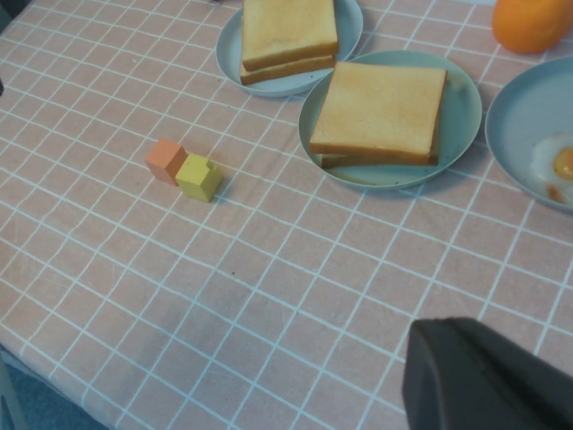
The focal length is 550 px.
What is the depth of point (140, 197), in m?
0.652
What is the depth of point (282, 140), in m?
0.637
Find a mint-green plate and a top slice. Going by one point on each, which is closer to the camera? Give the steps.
Mint-green plate: at (460, 104), depth ≈ 58.9 cm
Top slice: at (289, 26), depth ≈ 65.0 cm
Compare the depths: 58.9 < 65.0
Answer: mint-green plate
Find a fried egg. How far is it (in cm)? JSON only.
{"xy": [566, 165], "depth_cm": 51.5}
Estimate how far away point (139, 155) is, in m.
0.689
